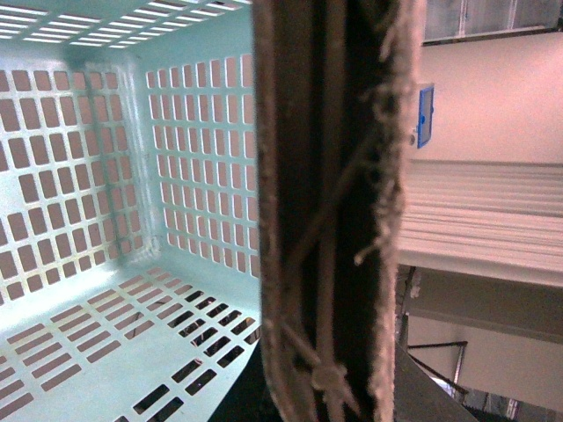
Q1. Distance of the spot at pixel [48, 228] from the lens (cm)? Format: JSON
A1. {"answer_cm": 28.9}

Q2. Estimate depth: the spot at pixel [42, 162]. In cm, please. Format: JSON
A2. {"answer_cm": 27.4}

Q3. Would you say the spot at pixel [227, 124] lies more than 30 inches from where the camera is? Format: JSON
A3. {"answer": false}

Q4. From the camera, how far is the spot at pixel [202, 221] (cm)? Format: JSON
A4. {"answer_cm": 33.1}

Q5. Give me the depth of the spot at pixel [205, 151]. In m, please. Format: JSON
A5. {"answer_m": 0.301}

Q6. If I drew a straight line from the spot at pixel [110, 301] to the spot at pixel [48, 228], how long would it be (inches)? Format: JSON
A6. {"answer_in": 3.3}

